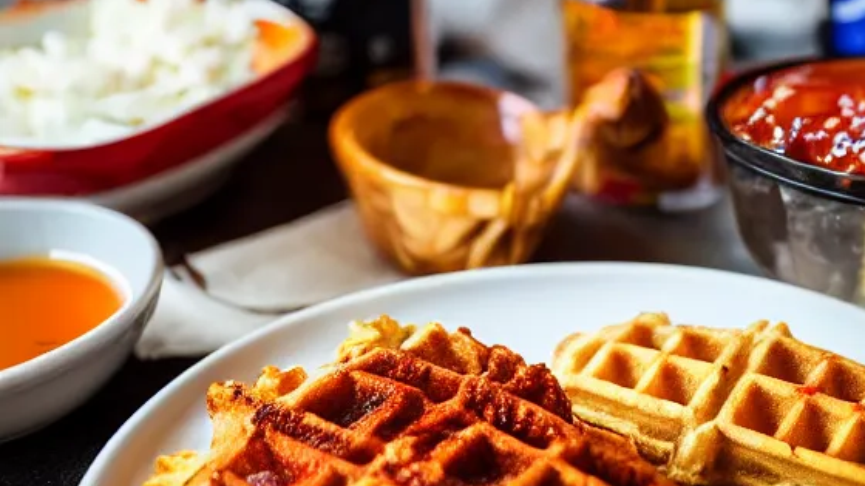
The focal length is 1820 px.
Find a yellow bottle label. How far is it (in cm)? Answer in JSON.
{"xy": [655, 50], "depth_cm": 67.7}
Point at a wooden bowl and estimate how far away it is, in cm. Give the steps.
Position in the image: (450, 173)
Edges: (329, 139), (561, 201)
Size in the image = √((561 − 329)² + (201 − 139)²) = 240 px
Physical size ≈ 8.4 cm
Depth = focal length × physical size ÷ size in the image = 1820 × 8.4 ÷ 240 = 63.7 cm
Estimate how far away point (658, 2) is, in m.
0.665
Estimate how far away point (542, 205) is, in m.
0.614
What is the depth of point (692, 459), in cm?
49.5
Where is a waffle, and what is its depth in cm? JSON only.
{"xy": [763, 415], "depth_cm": 51.7}
